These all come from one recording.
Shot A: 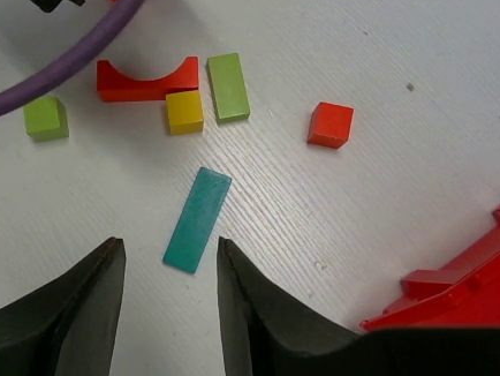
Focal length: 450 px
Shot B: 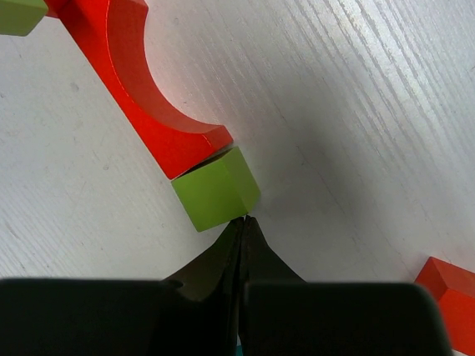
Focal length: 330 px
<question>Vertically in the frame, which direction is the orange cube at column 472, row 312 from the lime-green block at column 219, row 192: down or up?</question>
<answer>down</answer>
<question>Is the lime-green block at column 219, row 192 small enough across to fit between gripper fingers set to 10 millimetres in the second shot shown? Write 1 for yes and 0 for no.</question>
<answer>0</answer>
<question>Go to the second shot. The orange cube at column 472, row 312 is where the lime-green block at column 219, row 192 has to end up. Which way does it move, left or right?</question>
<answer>right</answer>
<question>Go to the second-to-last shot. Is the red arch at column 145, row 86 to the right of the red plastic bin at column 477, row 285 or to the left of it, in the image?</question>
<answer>left</answer>
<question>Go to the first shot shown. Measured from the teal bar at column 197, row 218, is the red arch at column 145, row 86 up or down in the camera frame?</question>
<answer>up</answer>
